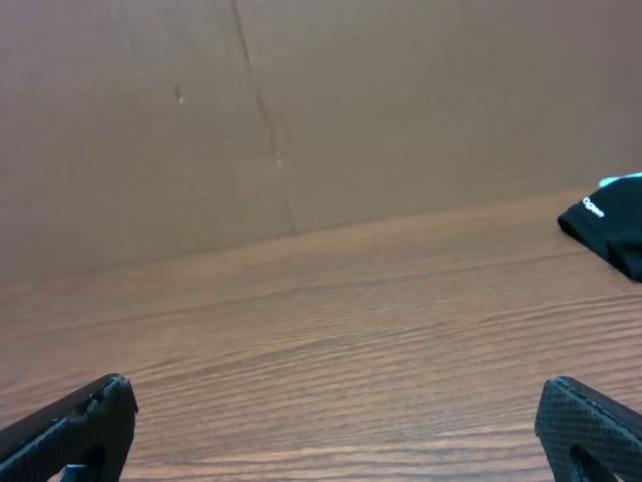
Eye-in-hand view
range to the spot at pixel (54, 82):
56.4 centimetres
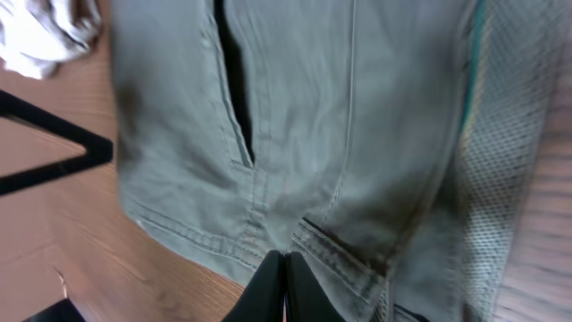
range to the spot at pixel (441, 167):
13.1 centimetres
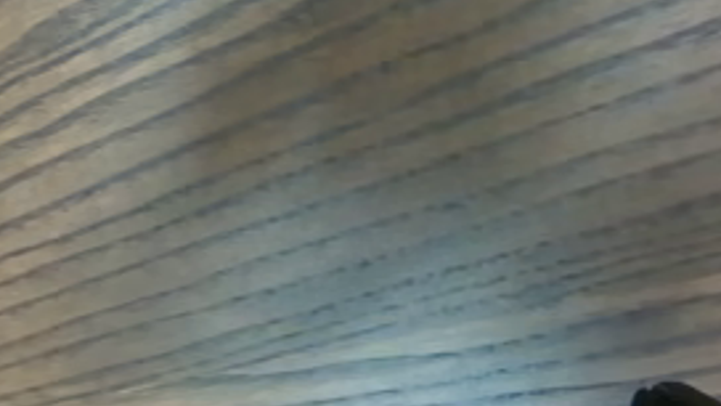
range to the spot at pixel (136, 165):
21.4 centimetres
